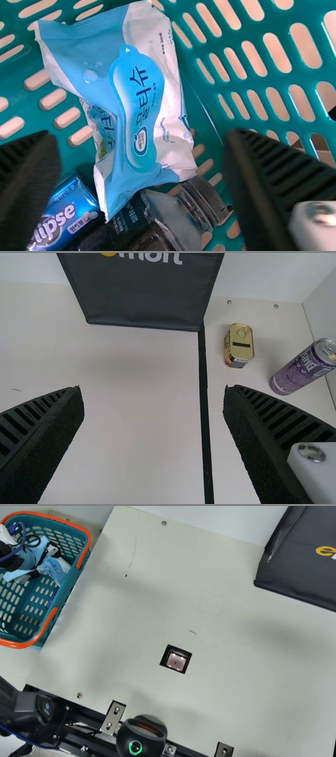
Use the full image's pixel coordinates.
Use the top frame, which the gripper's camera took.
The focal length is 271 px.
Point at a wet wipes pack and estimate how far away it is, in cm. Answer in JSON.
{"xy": [129, 100], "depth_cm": 17.2}
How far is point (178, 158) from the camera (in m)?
0.197
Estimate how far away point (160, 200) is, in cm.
19.6
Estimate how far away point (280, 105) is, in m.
0.174
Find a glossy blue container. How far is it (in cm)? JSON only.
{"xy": [59, 224], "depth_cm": 18.9}
